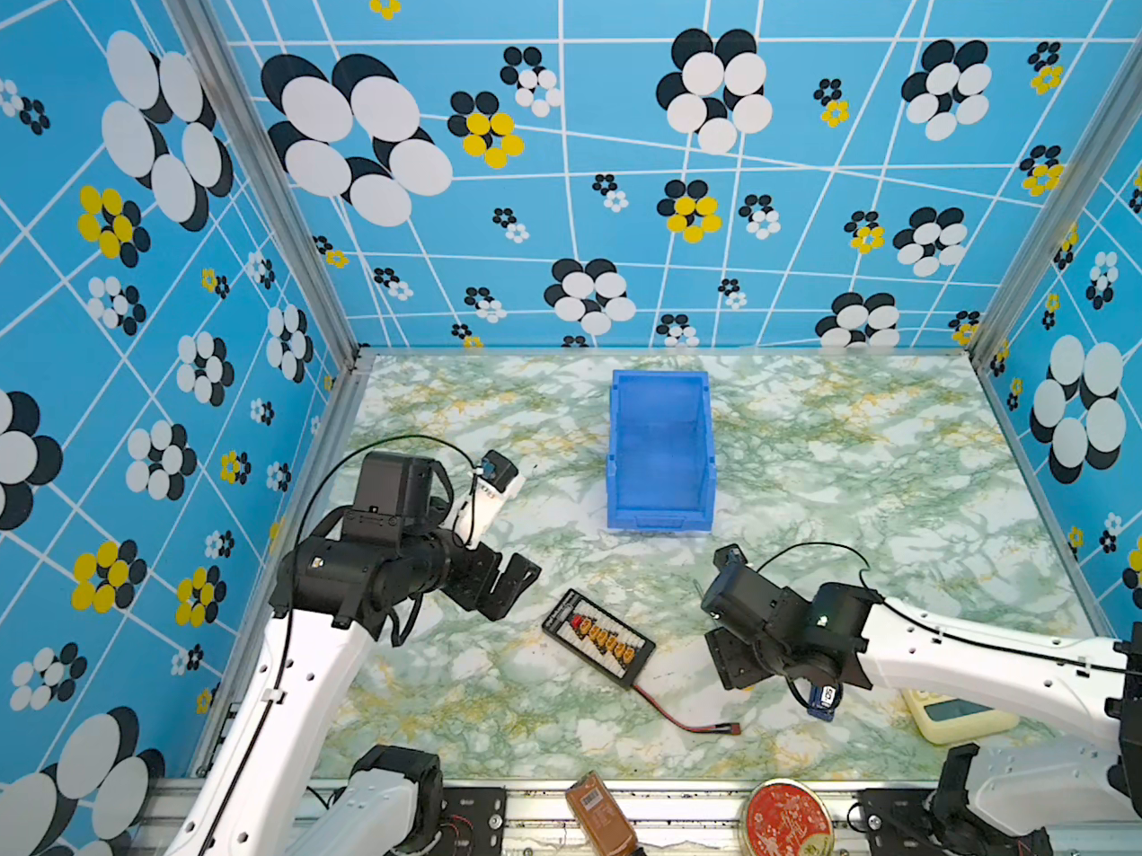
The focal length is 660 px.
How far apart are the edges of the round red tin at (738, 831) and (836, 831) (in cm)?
10.6
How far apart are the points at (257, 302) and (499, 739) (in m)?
0.72
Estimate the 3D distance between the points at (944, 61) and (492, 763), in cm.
105.8
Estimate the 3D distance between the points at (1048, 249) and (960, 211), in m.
0.16
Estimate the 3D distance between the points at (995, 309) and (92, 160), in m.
1.31
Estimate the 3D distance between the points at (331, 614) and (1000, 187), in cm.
106.7
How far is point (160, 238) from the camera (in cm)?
77.4
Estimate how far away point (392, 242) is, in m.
1.09
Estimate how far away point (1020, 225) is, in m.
1.05
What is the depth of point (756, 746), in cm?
80.7
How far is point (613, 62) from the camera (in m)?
0.88
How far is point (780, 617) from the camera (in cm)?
62.8
